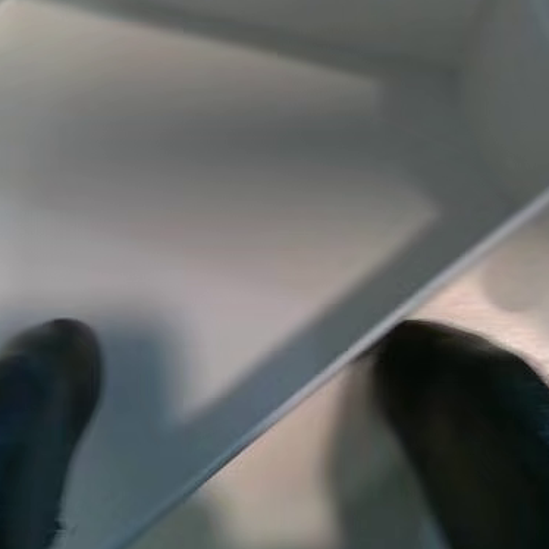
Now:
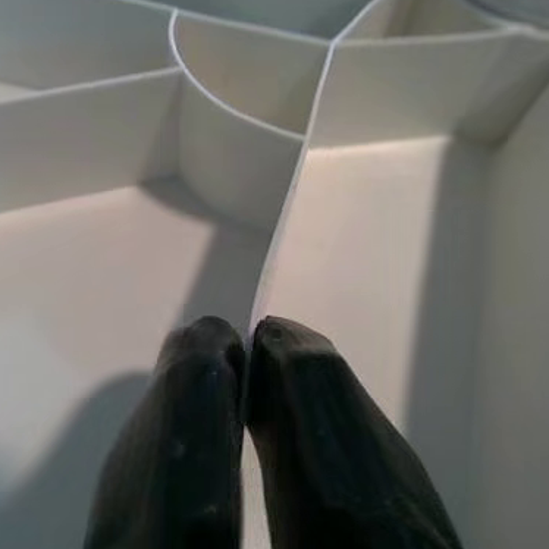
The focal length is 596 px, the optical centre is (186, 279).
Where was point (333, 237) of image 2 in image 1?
out of view
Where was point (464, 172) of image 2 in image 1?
out of view
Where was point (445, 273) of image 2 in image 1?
out of view
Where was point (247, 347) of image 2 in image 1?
on the gripper
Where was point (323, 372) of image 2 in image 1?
on the gripper
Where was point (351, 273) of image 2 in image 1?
out of view
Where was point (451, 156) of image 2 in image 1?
out of view
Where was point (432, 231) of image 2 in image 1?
out of view
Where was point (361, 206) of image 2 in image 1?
out of view
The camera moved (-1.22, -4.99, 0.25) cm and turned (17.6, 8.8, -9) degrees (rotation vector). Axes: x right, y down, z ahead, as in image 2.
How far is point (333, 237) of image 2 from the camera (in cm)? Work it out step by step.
Same point in image 1: out of view, so can't triangulate
Depth by eye ≈ 15.4 cm
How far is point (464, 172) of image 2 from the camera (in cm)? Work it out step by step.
Same point in image 1: out of view, so can't triangulate
Depth by eye ≈ 16.2 cm
